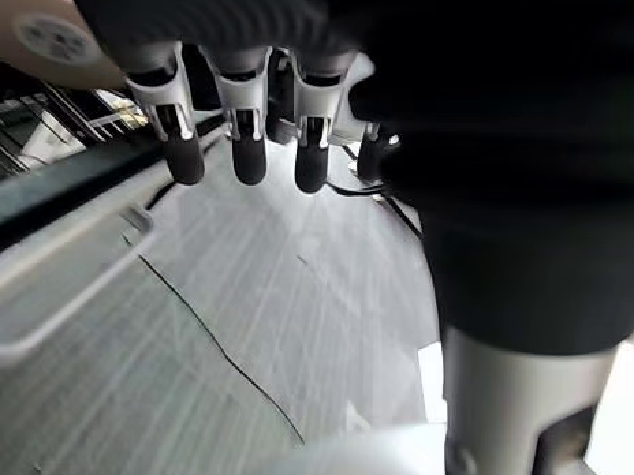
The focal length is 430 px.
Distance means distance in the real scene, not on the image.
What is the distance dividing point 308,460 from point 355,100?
314 millimetres

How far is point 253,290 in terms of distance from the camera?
1238mm

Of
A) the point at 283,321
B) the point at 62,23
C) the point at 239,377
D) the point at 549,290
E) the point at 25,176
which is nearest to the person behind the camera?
the point at 549,290

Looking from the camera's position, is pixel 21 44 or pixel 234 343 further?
pixel 234 343

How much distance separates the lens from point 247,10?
71 millimetres

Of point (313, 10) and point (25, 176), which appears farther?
point (25, 176)

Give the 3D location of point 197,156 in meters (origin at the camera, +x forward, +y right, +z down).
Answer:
(0.182, -0.051, -0.034)

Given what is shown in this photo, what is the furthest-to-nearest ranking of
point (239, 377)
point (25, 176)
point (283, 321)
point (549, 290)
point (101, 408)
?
1. point (283, 321)
2. point (239, 377)
3. point (101, 408)
4. point (25, 176)
5. point (549, 290)

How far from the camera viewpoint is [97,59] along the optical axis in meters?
0.309

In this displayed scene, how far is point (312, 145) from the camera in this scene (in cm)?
17.8

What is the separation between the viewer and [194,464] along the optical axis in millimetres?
771

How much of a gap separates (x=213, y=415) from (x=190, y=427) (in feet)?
0.208

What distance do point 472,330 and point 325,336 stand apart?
1334 millimetres

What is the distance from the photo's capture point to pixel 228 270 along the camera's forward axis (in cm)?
120.7

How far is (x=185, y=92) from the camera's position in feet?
0.496

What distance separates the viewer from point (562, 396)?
6.4 cm

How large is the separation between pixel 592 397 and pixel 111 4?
100 mm

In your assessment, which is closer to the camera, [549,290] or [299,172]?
[549,290]

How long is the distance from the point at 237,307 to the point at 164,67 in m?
1.054

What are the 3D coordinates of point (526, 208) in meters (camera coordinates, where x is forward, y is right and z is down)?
(0.053, 0.025, -0.003)

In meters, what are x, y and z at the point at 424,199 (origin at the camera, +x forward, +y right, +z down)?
(0.062, 0.015, -0.005)

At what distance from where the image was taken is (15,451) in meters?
0.586

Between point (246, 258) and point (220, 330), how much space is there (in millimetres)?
325
